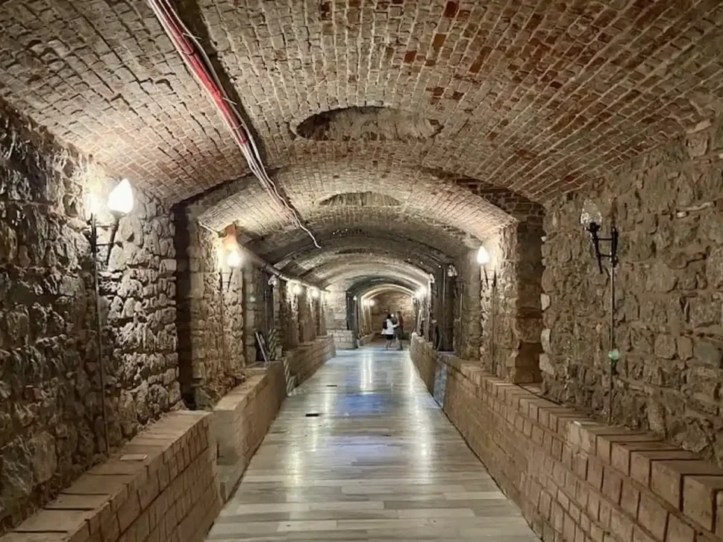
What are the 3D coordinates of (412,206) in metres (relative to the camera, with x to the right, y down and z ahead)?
(0.57, -0.71, 6.88)

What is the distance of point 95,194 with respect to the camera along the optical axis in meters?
3.33

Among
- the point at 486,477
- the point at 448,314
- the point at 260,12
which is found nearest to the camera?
the point at 260,12

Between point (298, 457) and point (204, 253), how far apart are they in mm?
2478

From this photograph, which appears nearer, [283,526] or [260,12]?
[260,12]

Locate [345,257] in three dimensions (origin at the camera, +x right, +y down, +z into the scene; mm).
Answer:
(-338, -290, 13373)

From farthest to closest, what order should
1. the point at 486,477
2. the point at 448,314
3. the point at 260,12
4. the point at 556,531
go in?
1. the point at 448,314
2. the point at 486,477
3. the point at 556,531
4. the point at 260,12

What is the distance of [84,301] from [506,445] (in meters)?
3.64

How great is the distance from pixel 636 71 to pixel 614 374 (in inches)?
73.7

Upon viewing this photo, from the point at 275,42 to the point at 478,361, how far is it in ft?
19.9

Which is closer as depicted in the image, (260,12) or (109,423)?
(260,12)

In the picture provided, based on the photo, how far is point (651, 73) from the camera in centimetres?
252

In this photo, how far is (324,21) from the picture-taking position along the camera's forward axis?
2.45 metres

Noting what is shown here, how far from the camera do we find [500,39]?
8.24 feet

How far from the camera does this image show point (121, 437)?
3.48 meters

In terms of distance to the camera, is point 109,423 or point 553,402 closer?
point 109,423

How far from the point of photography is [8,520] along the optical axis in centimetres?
227

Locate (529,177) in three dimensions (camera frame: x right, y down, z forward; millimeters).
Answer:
(1232, -690, 4528)

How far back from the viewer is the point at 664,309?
311cm

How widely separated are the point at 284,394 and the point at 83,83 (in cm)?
822

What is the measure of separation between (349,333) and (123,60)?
1965cm

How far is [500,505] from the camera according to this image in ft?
16.2

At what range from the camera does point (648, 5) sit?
6.83ft
